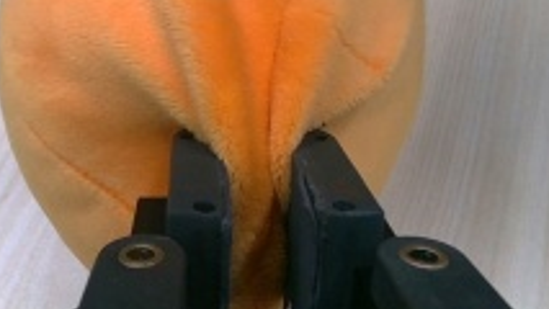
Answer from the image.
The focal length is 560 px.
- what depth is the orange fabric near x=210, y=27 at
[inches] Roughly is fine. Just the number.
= 3
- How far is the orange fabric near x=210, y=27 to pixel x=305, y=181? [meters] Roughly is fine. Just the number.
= 0.03
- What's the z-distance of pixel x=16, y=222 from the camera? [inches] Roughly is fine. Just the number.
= 8
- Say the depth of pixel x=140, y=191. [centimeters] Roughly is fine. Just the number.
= 10
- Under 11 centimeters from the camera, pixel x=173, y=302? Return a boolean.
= true
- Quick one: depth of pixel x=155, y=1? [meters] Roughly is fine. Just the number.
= 0.08
